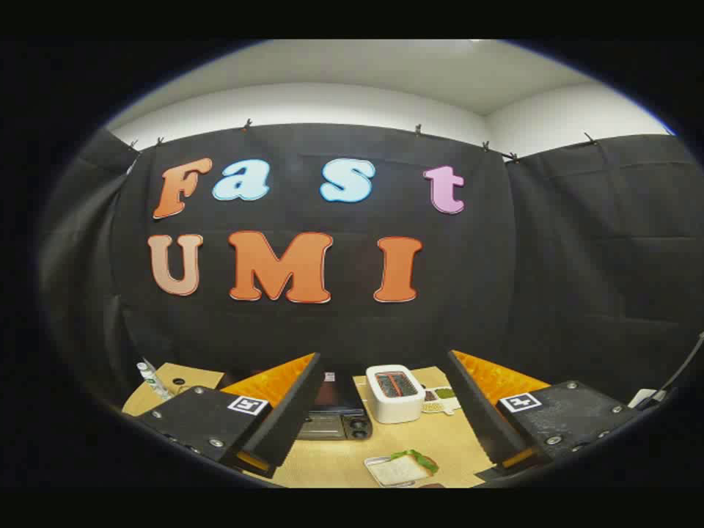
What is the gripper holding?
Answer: Nothing; its jaws are open
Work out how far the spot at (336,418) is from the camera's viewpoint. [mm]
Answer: 399
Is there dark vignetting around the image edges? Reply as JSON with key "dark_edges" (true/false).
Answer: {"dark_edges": true}
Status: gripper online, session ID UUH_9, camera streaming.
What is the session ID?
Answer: The session ID is UUH_9.
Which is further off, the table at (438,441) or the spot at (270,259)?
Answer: spot at (270,259)
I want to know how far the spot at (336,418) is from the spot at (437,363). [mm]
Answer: 594
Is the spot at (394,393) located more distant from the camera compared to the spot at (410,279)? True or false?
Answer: False.
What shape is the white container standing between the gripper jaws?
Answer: It is a box shape with rounded corners.
